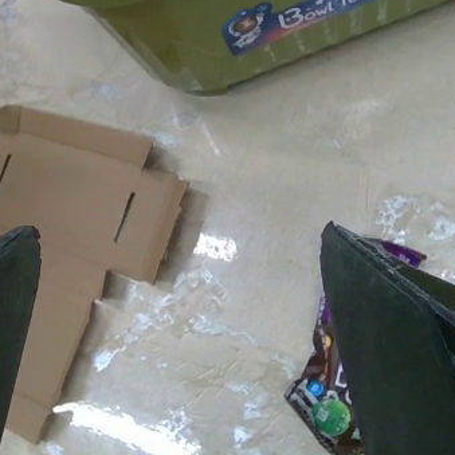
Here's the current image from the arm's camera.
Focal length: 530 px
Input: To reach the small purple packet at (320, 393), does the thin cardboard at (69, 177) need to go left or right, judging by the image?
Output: Right.
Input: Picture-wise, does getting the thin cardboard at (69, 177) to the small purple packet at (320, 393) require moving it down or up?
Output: Down.
